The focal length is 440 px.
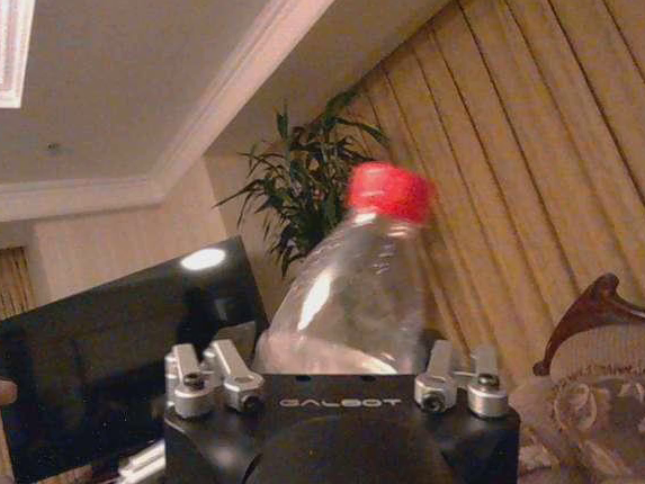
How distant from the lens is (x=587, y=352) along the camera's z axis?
1512mm

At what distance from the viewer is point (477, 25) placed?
2180 mm

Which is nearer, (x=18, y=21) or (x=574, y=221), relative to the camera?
(x=18, y=21)

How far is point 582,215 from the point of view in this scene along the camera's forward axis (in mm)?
1995

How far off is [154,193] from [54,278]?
952 mm

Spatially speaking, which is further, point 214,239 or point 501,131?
point 214,239

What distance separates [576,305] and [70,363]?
2.448 m

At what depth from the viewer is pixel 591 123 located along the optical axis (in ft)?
6.237

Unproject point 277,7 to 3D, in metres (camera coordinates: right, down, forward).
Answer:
(-0.211, -1.102, 2.029)

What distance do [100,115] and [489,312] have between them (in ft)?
7.838

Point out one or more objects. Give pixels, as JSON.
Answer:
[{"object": "bottle", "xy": [354, 289]}]

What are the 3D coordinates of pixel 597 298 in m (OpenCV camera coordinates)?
(0.930, 0.192, 1.525)

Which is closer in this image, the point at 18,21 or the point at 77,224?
the point at 18,21

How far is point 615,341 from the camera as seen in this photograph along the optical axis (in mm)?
1460

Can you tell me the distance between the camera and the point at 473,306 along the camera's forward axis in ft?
8.077

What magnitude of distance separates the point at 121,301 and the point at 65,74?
118.8 centimetres

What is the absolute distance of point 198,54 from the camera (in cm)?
222.4

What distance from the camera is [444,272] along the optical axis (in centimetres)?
256.2
